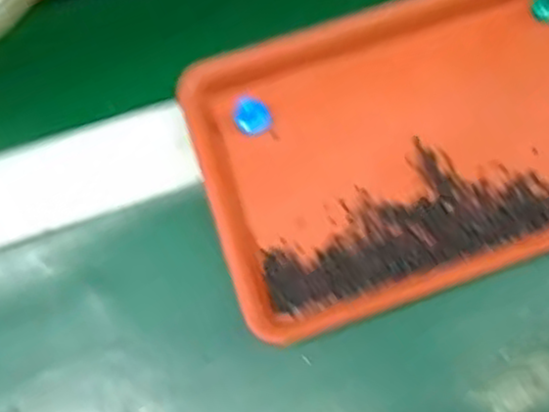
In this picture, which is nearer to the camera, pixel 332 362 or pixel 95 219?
pixel 332 362

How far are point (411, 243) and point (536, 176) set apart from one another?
78mm

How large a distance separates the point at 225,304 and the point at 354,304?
0.067 meters

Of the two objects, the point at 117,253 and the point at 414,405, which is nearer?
the point at 414,405

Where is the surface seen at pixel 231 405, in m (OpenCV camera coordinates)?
(-0.020, 0.099, 0.375)

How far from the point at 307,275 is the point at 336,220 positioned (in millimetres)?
33

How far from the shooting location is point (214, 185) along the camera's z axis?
0.393 m

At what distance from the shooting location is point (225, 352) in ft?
1.253

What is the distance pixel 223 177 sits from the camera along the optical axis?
398mm

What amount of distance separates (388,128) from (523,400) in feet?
0.525

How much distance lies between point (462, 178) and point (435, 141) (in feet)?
0.085

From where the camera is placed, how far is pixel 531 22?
15.81 inches

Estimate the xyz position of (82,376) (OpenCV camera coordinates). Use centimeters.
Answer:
(-9.4, 8.6, 39.1)

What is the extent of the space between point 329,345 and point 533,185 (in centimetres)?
13.9

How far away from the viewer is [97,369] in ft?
1.280

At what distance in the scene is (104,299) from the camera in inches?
15.72

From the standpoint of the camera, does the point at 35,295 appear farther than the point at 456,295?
Yes

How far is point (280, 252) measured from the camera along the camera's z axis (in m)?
0.390

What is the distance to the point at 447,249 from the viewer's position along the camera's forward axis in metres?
0.376

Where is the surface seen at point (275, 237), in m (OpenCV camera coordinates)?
(0.002, 0.016, 0.392)

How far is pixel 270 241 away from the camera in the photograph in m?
0.393
